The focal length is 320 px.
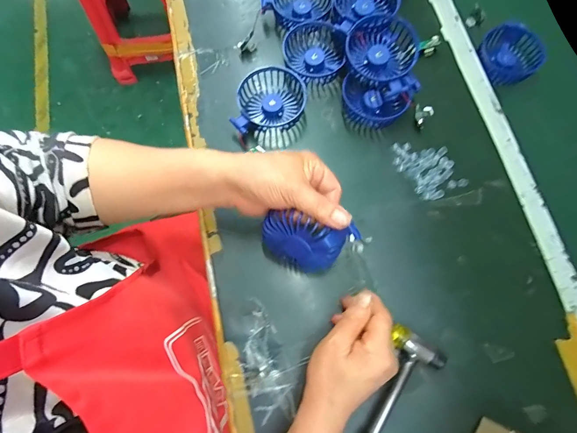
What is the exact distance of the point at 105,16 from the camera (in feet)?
3.328

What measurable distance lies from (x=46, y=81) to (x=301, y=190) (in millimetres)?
1437

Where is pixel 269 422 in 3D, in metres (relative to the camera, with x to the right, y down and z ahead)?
(-0.020, 0.220, 0.342)

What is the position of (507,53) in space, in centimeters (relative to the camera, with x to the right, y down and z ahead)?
(32.7, -24.3, 47.6)

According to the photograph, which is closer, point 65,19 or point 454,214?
point 454,214

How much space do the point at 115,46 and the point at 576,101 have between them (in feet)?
4.280

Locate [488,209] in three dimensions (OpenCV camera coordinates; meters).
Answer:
(0.250, -0.009, 0.400)

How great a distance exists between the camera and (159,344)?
0.286m

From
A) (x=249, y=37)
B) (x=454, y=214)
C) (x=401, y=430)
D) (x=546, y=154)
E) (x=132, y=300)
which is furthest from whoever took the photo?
(x=546, y=154)

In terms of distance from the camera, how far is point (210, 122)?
17.45 inches

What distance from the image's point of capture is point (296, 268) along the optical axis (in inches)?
15.35

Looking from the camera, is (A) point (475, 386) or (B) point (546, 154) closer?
(A) point (475, 386)

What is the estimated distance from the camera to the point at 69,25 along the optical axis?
124.6 cm

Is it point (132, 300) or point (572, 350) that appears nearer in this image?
point (132, 300)

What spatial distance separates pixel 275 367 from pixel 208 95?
367 millimetres

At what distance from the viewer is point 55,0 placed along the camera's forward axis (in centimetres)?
132.2

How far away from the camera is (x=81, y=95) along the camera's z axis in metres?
1.221

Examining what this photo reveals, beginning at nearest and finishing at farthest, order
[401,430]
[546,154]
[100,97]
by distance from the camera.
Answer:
[401,430] < [546,154] < [100,97]

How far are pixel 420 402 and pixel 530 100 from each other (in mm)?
699

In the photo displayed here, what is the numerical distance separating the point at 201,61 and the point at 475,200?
0.419 metres

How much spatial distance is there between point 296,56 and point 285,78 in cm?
5.4

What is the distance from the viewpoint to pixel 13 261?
0.744 ft

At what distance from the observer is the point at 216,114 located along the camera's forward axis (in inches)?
17.50
